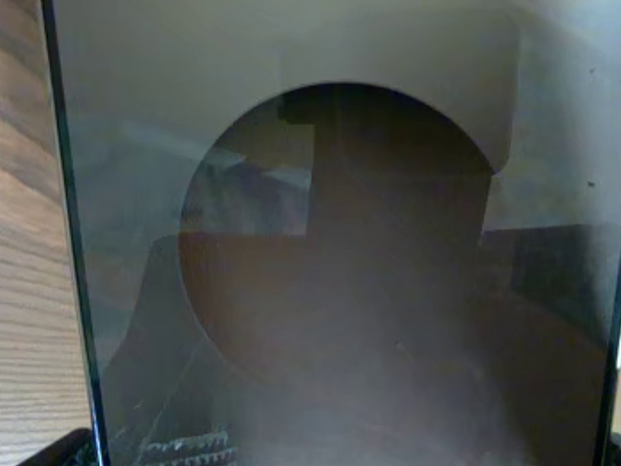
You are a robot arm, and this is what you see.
<question>What's the distance from my viewpoint to the point at (568, 201)?
1: 3.6 cm
2: 7.3 cm
3: 14.7 cm</question>
<answer>2</answer>
<question>Give the 3D distance separating the point at (563, 424) and the point at (568, 292).
1: 2.0 cm
2: 0.9 cm
3: 0.4 cm</question>
<answer>1</answer>
<question>Compute the depth of the point at (330, 79) in camera coordinates.
1: 7.3 cm
2: 37.0 cm
3: 21.5 cm
4: 12.5 cm</question>
<answer>1</answer>
<question>How far from the camera would you say the point at (61, 54) is?
1: 7.4 cm
2: 14.6 cm</question>
<answer>1</answer>
<question>Quick one: depth of the point at (568, 292)?
1: 7.5 cm
2: 25.0 cm
3: 11.2 cm
4: 16.8 cm</question>
<answer>1</answer>
